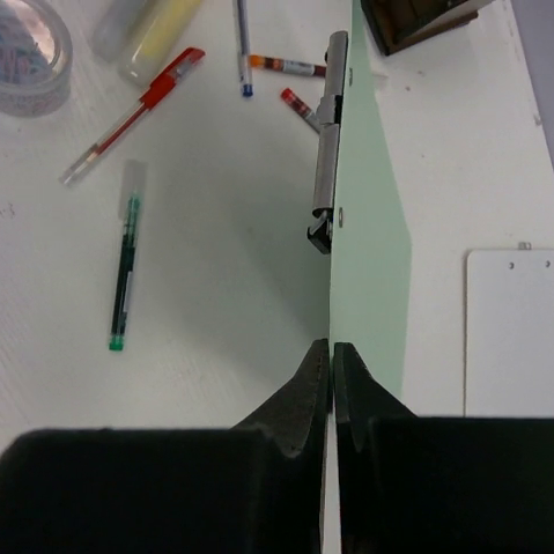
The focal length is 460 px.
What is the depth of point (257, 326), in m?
0.39
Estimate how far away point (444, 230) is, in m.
0.50
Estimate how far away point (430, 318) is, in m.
0.49
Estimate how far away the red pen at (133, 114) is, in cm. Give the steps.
Real size ~ 14.4 cm
Edges: (65, 183), (198, 50)
Apparent size = sqrt((198 - 65)**2 + (183 - 50)**2) = 188 px
Distance from the camera = focal length * real size / apparent size = 460 * 14.4 / 188 = 35.2 cm
